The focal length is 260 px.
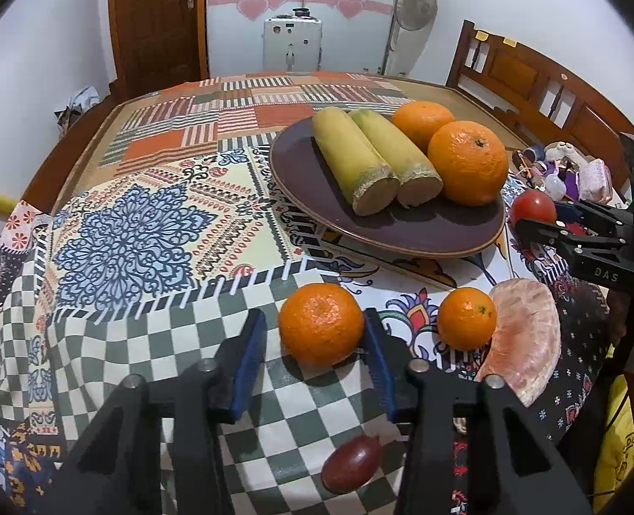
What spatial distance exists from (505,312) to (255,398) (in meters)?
0.14

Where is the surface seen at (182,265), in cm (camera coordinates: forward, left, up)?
(14.8, 8.3, -0.6)

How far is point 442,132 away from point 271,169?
0.415 feet

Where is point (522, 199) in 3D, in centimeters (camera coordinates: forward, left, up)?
(17.4, -18.1, 4.9)

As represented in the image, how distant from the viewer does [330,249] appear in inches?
6.42

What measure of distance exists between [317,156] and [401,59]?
216.1 centimetres

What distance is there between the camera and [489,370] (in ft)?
0.34

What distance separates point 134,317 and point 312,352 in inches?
4.18

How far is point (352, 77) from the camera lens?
1034 mm

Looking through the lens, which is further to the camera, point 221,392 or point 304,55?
point 304,55

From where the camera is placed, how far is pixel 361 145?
161mm

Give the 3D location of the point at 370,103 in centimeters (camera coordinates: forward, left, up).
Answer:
(81.3, -19.3, 55.1)

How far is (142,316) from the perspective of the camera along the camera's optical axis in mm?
124

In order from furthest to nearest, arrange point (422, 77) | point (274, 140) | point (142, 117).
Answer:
point (422, 77) > point (142, 117) > point (274, 140)

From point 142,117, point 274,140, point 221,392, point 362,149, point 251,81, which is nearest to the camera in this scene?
point 221,392

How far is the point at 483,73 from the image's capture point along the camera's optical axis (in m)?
1.00

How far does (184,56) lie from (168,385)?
2.70 meters

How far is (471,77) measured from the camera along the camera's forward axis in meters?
1.10

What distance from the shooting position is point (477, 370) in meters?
0.12

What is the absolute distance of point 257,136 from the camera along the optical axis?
0.59 metres

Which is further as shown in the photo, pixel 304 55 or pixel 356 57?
pixel 356 57

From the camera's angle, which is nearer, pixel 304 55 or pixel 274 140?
pixel 274 140
